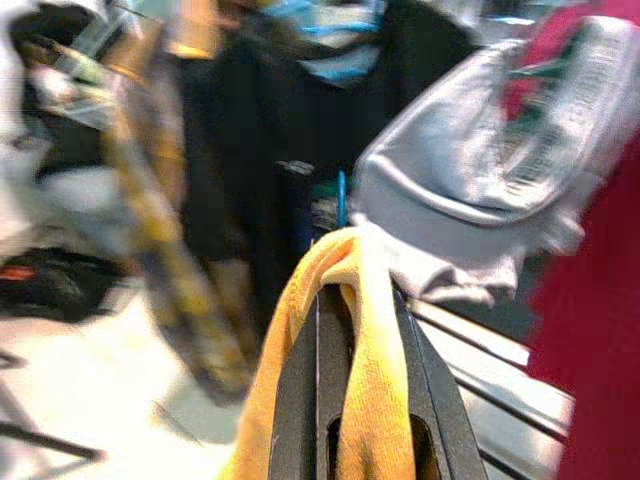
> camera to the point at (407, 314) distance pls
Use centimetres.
8.1
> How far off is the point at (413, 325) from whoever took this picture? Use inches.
3.1
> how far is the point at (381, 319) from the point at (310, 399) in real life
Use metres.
0.018
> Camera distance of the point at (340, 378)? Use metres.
0.069
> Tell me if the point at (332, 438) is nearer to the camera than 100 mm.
Yes
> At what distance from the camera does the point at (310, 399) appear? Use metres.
0.066
